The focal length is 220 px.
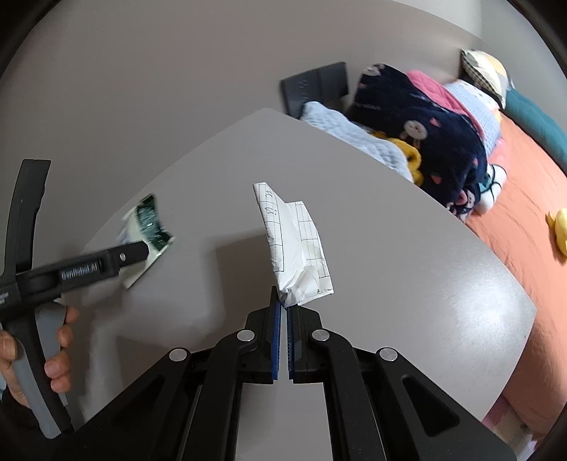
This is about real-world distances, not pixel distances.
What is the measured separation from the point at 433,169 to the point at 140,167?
0.47 meters

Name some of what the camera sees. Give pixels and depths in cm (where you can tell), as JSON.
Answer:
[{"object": "bed", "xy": [525, 227]}, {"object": "yellow toy", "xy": [560, 231]}, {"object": "dark blue blanket", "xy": [425, 142], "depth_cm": 28.4}, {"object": "folded white squared paper", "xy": [294, 245], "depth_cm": 13.0}]

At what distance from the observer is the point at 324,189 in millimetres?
219

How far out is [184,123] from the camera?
274mm

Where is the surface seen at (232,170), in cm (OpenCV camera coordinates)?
(-6.5, -8.7, 26.3)

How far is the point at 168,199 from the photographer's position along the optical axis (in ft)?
0.86

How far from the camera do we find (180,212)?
245mm

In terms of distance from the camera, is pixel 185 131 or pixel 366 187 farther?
pixel 185 131

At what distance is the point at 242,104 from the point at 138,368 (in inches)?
15.61

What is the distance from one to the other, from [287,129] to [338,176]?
0.402 feet

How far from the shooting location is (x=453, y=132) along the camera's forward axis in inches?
10.02

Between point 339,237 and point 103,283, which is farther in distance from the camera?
point 103,283

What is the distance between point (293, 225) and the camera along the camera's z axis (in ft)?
0.46

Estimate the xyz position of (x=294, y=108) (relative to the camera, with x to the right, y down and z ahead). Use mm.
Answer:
(21, -251, 367)

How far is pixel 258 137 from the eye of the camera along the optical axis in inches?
11.43

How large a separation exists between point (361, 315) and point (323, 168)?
160 millimetres

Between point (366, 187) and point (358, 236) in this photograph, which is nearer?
point (358, 236)

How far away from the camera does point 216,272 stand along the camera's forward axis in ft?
0.64
